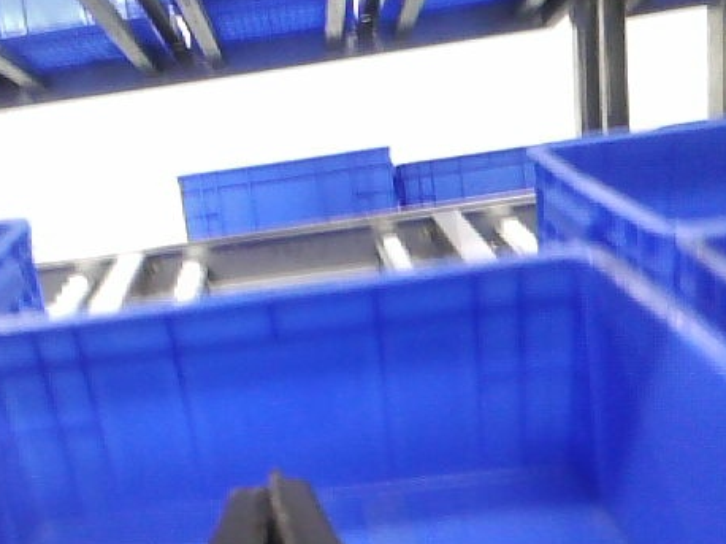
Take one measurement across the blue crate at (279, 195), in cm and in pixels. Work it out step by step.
Actual size ≈ 42.2 cm
Edges: (185, 208), (392, 178)
Size in the image = √((392 − 185)² + (208 − 178)²) = 209 px
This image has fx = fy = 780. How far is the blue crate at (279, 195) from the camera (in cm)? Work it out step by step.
Depth = focal length × actual size ÷ size in the image = 780 × 42.2 ÷ 209 = 157.5 cm
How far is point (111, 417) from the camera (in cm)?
55.4
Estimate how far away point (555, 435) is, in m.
0.552
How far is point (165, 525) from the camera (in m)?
0.571
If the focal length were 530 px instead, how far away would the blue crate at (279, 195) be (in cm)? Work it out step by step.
Depth = focal length × actual size ÷ size in the image = 530 × 42.2 ÷ 209 = 107.0 cm
